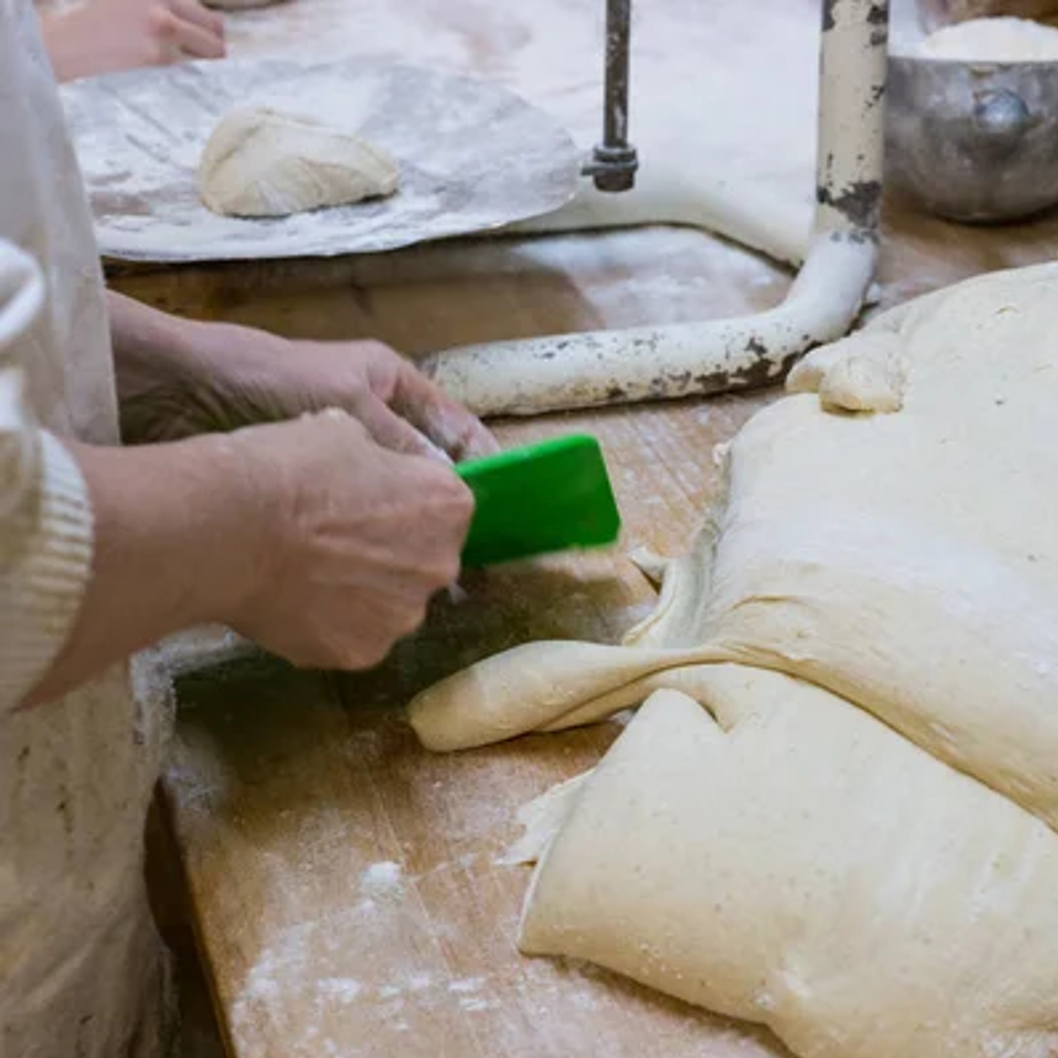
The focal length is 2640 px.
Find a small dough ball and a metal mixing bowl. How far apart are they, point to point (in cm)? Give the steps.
Small dough ball: pixel (288, 166), depth ≈ 182.7 cm
Metal mixing bowl: pixel (1000, 128), depth ≈ 207.4 cm
Gap in the image plane ≈ 51.7 cm
Depth gap = 207.4 − 182.7 = 24.7 cm
Straight-line distance = √(gap in the image plane² + depth gap²) = √(51.7² + 24.7²) = 57.3 cm
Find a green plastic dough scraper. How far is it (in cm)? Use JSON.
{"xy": [538, 501], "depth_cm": 148.1}
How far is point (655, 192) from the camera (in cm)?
211.9
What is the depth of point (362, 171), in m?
1.851
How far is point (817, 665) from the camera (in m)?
1.360
